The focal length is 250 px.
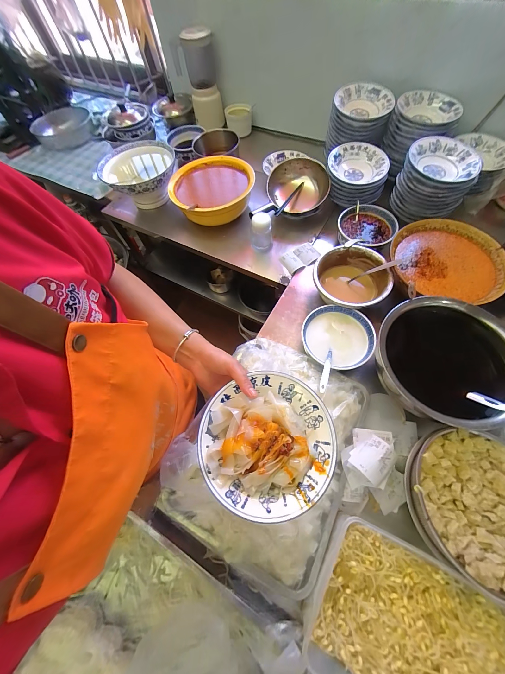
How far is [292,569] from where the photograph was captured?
1.492 feet

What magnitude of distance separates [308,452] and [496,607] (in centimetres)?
41.6

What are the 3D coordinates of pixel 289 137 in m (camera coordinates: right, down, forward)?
(0.170, -0.921, 1.140)

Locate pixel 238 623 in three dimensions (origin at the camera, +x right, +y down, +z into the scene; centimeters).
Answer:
(-2.6, 52.1, 45.0)

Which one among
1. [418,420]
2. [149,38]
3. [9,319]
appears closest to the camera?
[9,319]

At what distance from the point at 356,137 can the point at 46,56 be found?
70.85 inches

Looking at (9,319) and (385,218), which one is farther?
(385,218)

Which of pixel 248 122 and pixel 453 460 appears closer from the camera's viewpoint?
pixel 453 460

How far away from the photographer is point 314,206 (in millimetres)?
836

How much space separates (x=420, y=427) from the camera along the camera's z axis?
586 millimetres

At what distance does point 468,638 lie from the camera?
0.37 m

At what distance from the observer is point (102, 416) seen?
8.87 inches

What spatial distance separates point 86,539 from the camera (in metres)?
0.21

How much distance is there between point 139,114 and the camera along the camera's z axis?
1.04 m

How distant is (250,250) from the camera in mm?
865

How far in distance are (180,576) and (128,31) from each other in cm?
203.7

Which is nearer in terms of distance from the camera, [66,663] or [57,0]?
[66,663]

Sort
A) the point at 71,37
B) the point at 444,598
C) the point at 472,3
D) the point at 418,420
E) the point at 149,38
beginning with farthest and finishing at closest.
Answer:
1. the point at 71,37
2. the point at 149,38
3. the point at 472,3
4. the point at 418,420
5. the point at 444,598

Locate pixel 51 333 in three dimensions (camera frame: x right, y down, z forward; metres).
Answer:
(-0.156, -0.003, 0.192)

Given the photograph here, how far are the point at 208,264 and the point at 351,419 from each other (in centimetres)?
92.3

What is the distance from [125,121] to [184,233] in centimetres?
54.3

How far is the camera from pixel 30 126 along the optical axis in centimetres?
120.3

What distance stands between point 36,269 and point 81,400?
0.11 metres
